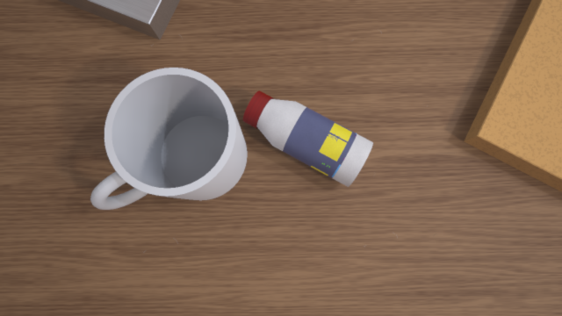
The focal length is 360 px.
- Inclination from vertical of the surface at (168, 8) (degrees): 0 deg
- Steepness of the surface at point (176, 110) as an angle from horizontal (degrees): 89 deg
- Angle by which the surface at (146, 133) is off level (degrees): 89 deg
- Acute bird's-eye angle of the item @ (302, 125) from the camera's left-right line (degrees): 29 deg
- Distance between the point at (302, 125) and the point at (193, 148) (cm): 10.4 centimetres
